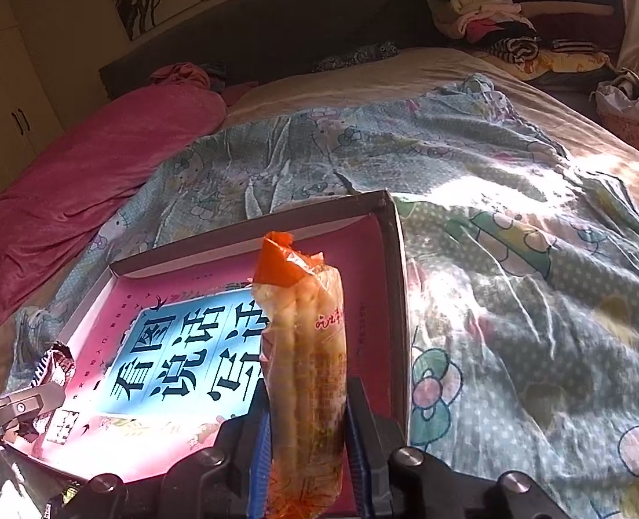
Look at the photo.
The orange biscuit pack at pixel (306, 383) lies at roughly 9.7 cm from the camera.
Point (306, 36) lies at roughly 165.3 cm from the camera.
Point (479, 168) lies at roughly 33.4 cm from the camera.
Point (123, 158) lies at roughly 72.2 cm from the camera.
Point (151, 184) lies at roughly 61.2 cm from the camera.
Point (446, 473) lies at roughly 6.6 cm from the camera.
